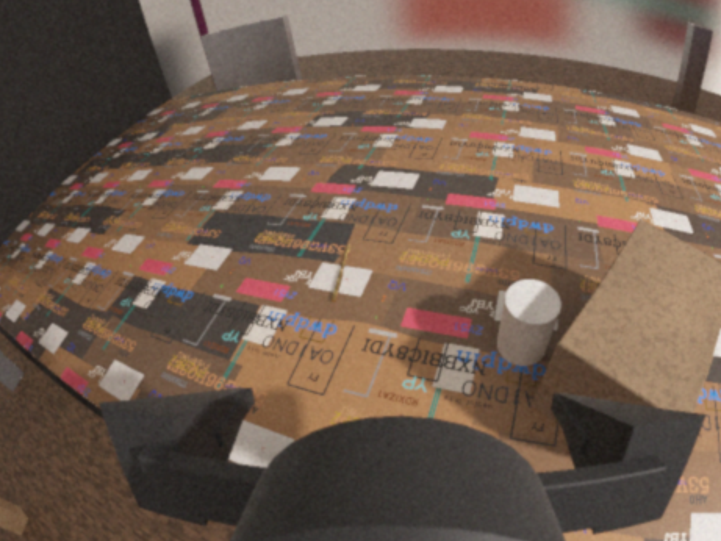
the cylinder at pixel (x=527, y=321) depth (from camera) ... 8.2 inches
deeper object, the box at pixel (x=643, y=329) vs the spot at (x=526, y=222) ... the spot at (x=526, y=222)
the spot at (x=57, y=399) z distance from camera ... 53.4 inches
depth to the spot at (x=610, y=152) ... 16.1 inches
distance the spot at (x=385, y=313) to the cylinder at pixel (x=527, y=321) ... 4.5 inches
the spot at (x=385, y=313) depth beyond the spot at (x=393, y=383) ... 1.7 inches
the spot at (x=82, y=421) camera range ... 49.6 inches
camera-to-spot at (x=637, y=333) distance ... 6.2 inches
